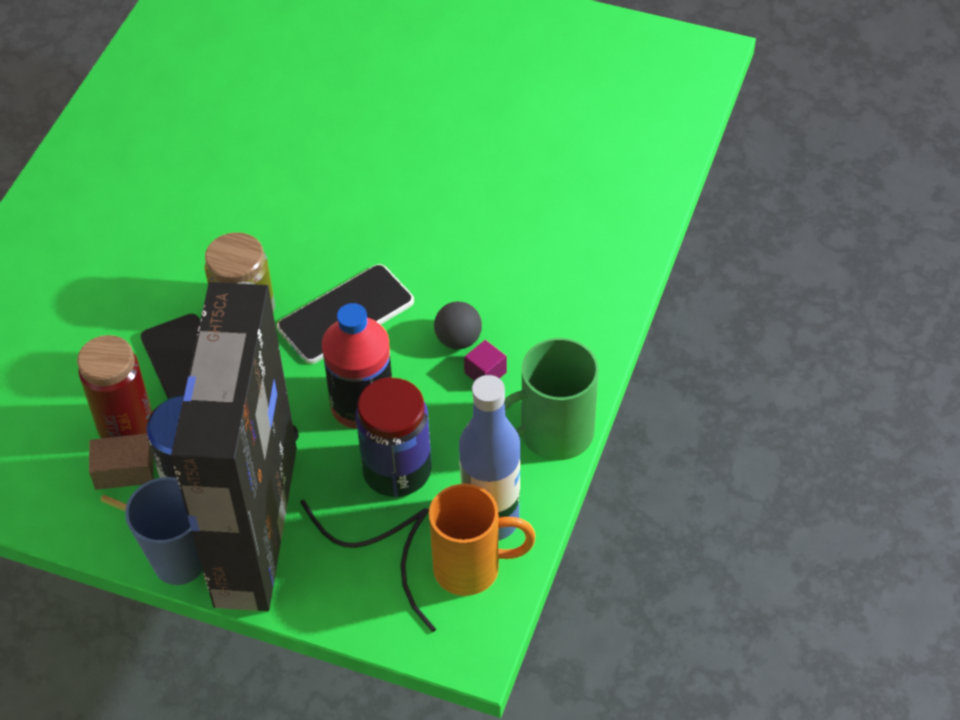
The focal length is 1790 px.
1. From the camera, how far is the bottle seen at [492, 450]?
1.72m
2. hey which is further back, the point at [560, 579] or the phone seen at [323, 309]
the point at [560, 579]
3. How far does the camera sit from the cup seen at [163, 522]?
1.82m
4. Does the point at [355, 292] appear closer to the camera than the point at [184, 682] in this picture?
yep
